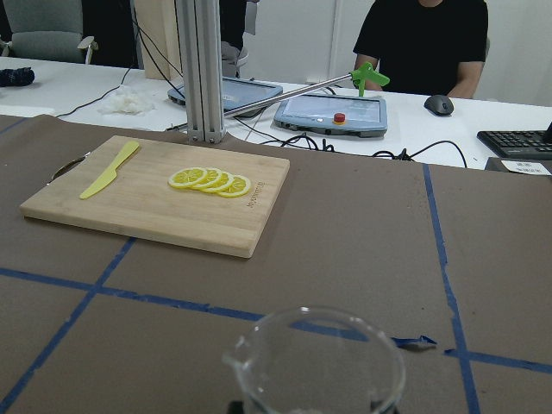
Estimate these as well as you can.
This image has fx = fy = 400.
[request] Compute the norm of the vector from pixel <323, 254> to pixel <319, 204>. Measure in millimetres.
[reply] Estimated: 110 millimetres.
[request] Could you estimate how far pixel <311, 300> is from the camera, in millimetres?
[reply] Approximately 444 millimetres.
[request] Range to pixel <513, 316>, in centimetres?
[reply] Roughly 43.3 centimetres from the viewpoint.
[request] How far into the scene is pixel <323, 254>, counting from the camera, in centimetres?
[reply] Estimated at 50.7 centimetres.
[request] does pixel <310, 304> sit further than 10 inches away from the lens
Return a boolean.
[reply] true
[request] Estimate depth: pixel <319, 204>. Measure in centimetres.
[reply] I'd say 59.6 centimetres.
